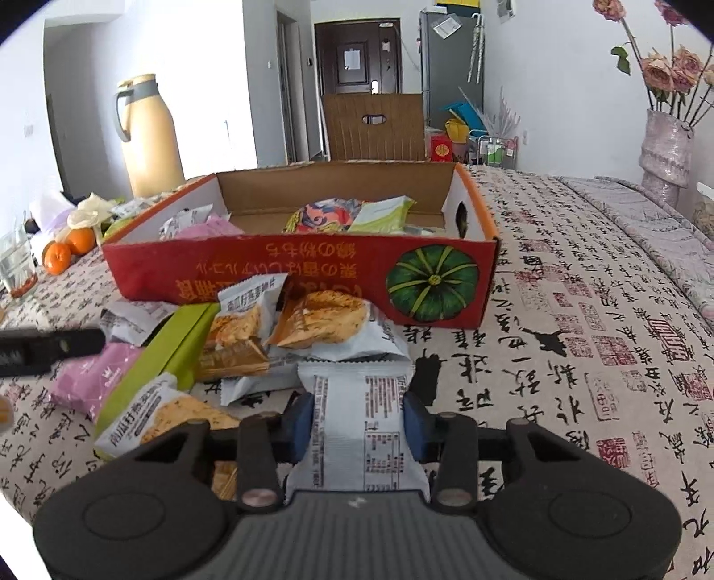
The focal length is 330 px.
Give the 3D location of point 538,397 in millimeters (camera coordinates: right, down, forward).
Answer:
(108, 45, 175)

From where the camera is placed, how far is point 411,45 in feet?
10.685

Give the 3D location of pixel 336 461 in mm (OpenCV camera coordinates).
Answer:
(-8, 51, 115)

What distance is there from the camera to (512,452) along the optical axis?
7.2 cm

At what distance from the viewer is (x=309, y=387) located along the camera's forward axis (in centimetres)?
14.2

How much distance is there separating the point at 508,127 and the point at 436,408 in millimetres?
2301

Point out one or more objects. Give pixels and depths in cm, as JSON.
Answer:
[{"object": "white packet", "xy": [357, 428], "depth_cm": 12.3}, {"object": "green box", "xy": [174, 348], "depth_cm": 18.9}]

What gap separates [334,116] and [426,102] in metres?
1.984

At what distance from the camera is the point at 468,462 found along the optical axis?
0.067m

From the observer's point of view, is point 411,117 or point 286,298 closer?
point 286,298

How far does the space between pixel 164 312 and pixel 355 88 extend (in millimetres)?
4799

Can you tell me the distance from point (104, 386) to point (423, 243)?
22.7 centimetres

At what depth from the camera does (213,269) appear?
0.224m

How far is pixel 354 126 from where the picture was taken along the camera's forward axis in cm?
107.9

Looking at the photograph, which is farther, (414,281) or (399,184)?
(399,184)

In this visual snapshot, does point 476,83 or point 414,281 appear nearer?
point 414,281

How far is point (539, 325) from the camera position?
0.225m

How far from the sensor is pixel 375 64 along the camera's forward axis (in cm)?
352.0
